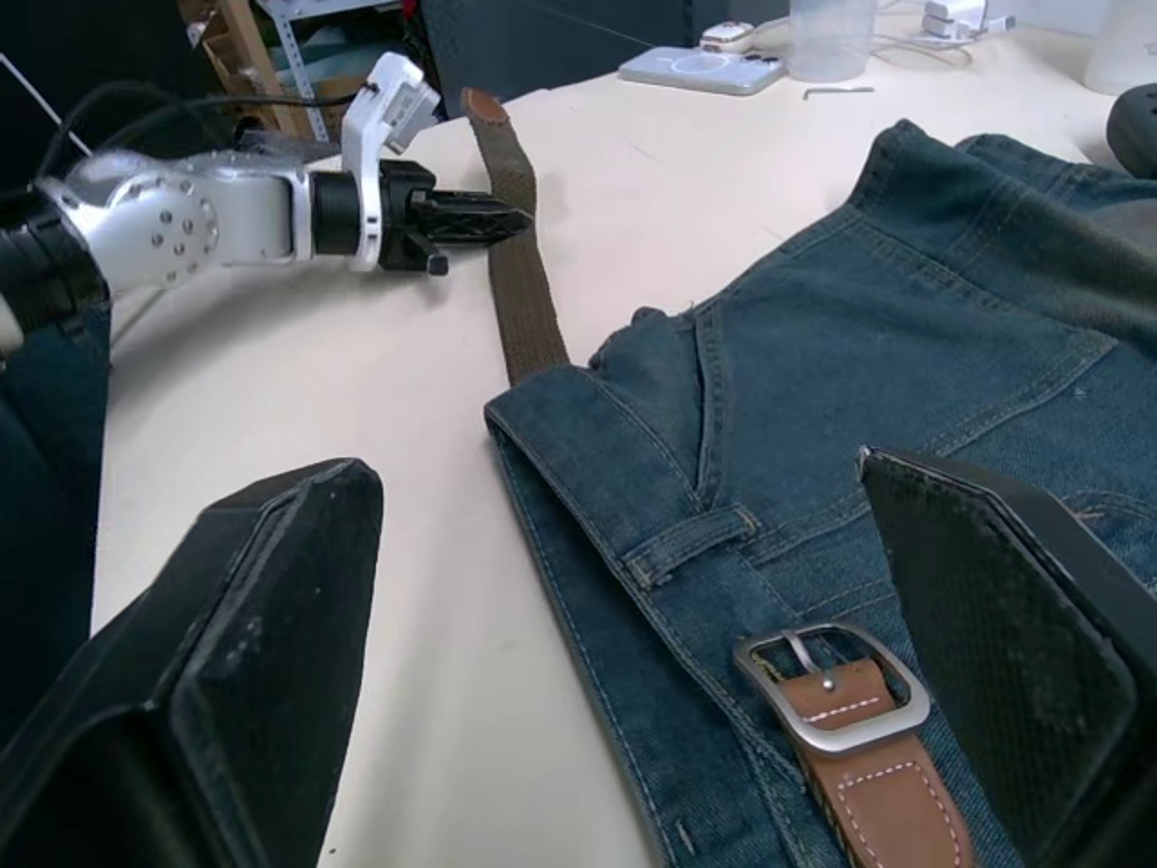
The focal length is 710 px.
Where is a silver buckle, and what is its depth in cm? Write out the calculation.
Position in the image: (854, 736)
Edges: (795, 630), (880, 740)
Apparent size = √((880 − 795)² + (740 − 630)²) = 139 px
Actual size ≈ 3.8 cm
Depth = focal length × actual size / apparent size = 710 × 3.8 / 139 = 19.4 cm
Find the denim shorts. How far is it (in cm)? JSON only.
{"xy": [966, 315], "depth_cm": 32.1}
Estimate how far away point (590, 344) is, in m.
0.35
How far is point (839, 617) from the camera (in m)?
0.21
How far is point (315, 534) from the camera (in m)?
0.07
